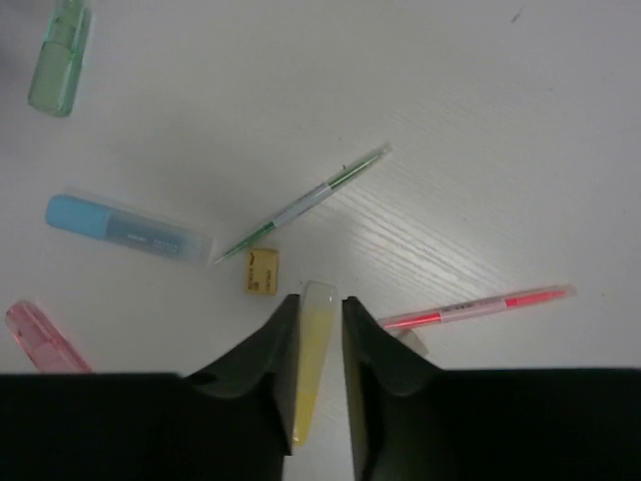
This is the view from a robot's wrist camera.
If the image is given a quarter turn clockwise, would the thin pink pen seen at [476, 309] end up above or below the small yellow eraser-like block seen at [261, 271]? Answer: below
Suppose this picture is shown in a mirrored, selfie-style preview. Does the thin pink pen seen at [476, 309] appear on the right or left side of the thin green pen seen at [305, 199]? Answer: left
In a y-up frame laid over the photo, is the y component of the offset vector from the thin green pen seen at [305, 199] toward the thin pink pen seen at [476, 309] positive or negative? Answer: negative
